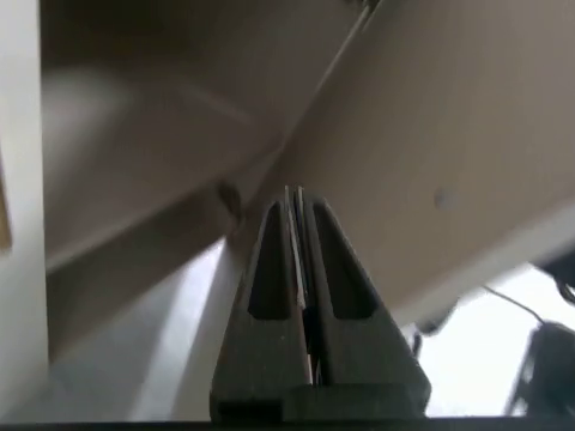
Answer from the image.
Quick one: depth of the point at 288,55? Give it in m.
0.52 metres.
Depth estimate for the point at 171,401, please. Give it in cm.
69 centimetres.
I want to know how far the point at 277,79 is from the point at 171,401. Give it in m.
0.58 metres.
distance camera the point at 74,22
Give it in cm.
52 centimetres.
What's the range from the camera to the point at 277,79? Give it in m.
0.54 metres.
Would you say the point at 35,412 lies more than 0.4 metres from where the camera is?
Yes.
